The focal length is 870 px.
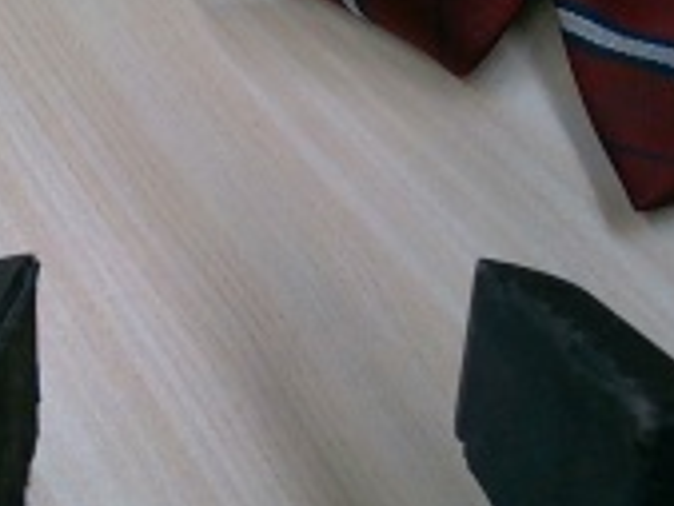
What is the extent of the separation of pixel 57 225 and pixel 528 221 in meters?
0.095

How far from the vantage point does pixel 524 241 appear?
176mm

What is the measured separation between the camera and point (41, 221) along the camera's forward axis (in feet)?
0.589

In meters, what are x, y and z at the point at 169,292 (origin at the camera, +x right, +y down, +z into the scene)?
(-0.034, 0.008, 0.175)

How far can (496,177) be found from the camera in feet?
0.589

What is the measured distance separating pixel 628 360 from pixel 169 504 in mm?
107

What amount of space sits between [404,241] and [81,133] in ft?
0.240

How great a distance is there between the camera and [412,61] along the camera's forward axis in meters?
0.187

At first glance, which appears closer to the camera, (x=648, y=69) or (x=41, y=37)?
(x=648, y=69)

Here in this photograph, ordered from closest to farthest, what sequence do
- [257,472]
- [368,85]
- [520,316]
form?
[520,316] → [257,472] → [368,85]

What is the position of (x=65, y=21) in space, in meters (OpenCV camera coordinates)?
(-0.062, -0.054, 0.192)

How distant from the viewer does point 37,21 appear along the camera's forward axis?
193 millimetres

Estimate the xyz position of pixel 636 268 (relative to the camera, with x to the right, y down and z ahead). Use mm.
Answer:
(54, 3, 174)

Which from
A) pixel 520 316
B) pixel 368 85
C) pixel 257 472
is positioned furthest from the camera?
pixel 368 85

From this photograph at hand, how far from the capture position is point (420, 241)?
0.579 ft

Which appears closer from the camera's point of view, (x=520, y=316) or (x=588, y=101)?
(x=520, y=316)

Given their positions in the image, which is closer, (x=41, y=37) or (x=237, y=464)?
(x=237, y=464)

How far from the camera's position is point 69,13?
0.633ft

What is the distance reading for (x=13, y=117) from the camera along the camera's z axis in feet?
0.612

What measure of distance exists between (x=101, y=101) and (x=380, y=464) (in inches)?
3.80

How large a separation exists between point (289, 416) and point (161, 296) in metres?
0.035

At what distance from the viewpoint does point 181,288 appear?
0.175 metres

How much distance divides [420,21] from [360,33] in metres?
0.018
